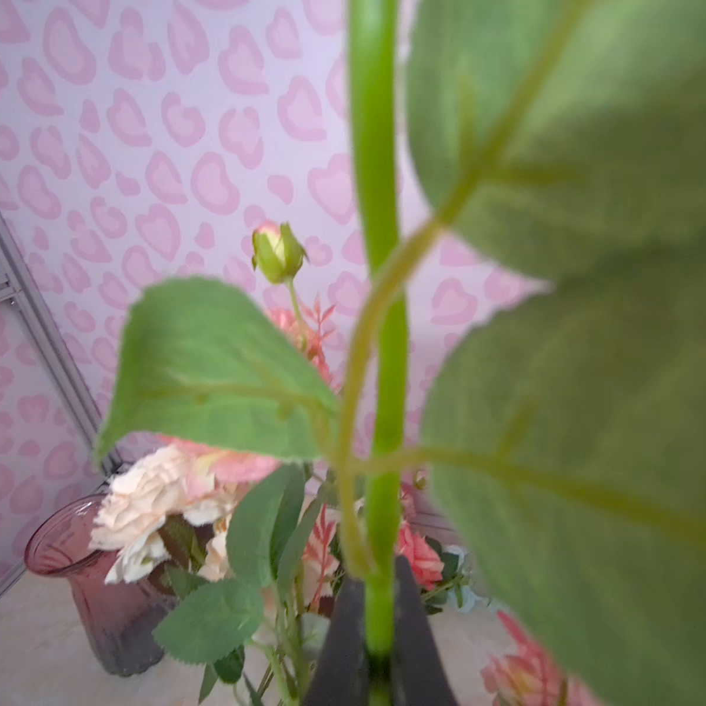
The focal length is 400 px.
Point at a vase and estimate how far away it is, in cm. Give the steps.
Position in the image: (121, 611)
Endpoints: (53, 515), (153, 664)
Span in the image = sqrt((153 - 53)**2 + (664 - 515)**2) = 179 px
True span ~ 22.5 cm
Depth = focal length * true span / span in the image = 400 * 22.5 / 179 = 50.3 cm
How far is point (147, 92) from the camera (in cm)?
49.0
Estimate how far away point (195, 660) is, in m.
0.148
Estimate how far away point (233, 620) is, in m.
0.158
